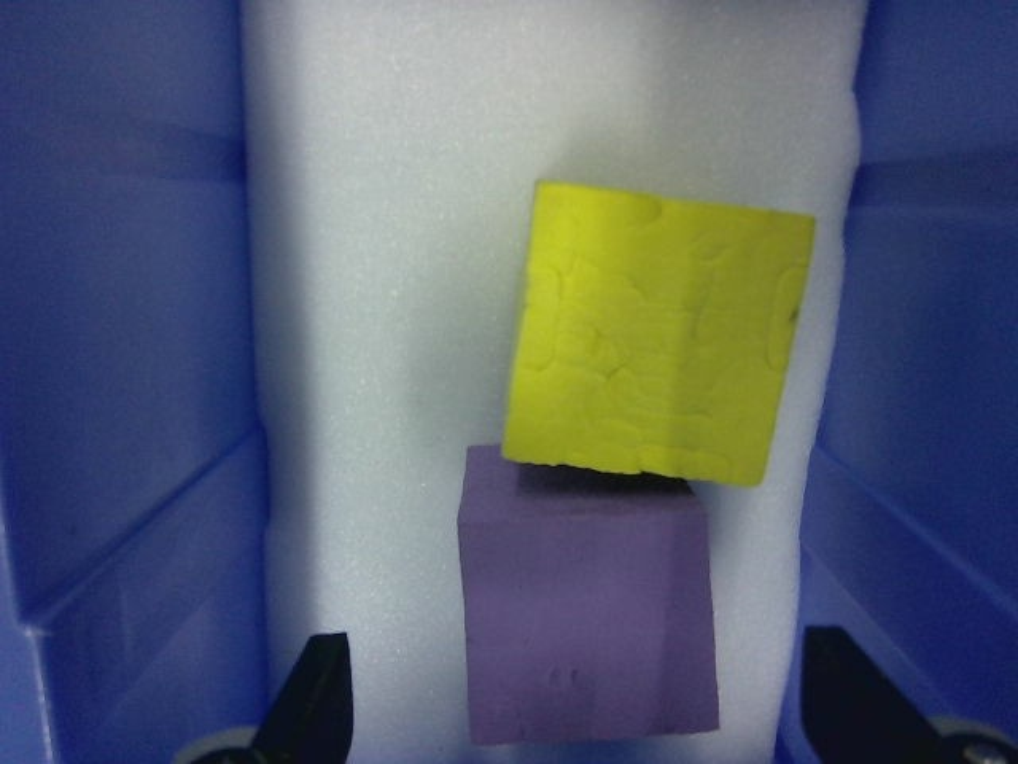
To reach the blue bin at (135,494), the purple block at (584,564) would have to move horizontally in the image, toward the left.
Since the blue bin at (135,494) won't move, the yellow foam block at (662,303) must go to the left in the image to meet it.
The answer for where the blue bin at (135,494) is vertically in the image relative to the yellow foam block at (662,303) is down.
Toward the yellow foam block at (662,303), the purple block at (584,564) must move in the image in this vertical direction: up.
